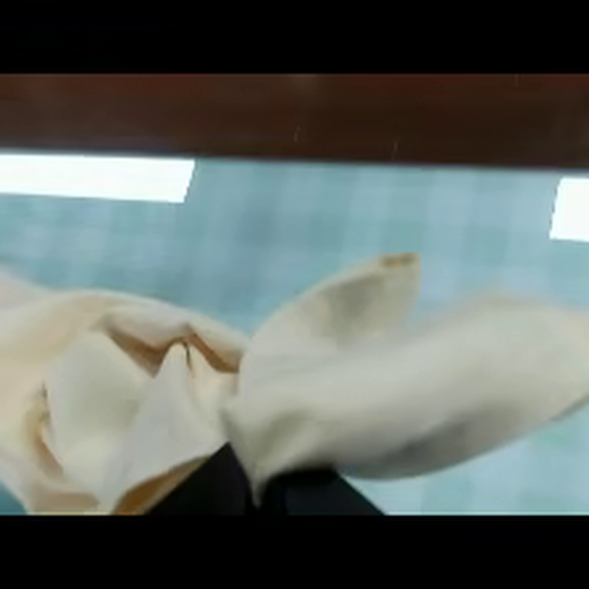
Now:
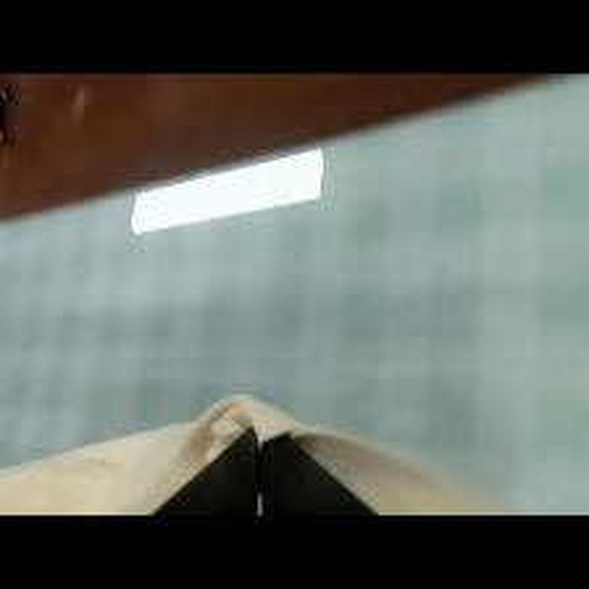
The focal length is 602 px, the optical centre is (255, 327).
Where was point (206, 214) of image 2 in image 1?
[170, 179]
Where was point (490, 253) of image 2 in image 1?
[424, 255]
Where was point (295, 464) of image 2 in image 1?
on the gripper
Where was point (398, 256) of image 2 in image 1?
[350, 246]
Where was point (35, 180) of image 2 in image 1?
out of view
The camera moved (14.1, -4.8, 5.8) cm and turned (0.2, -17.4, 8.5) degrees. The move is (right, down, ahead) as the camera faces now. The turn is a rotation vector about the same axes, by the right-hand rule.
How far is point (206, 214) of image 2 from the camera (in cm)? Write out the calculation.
Same point in image 1: (170, 179)
Lens distortion: small
Corrected for the turn = (170, 179) rotated by (-0.2, 17.4, -8.5) degrees = (333, 182)
Disparity in x = 333 - 206 = 127 px
Pixels from centre = 333 - 255 = 78 px
Depth = (focal length * move right - pixels from centre * move ahead) / disparity = (602 * 14.1 - 78 * 5.8) / 127 = (8488.2 - 452.4) / 127 = 8035.8 / 127 = 63.3 cm
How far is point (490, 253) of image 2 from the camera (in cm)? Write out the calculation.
Same point in image 1: (424, 255)
Lens distortion: small
Corrected for the turn = (424, 255) rotated by (-0.2, 17.4, -8.5) degrees = (631, 204)
Disparity in x = 631 - 490 = 141 px
Pixels from centre = 631 - 255 = 376 px
Depth = (focal length * move right - pixels from centre * move ahead) / disparity = (602 * 14.1 - 376 * 5.8) / 141 = (8488.2 - 2180.8) / 141 = 6307.4 / 141 = 44.7 cm
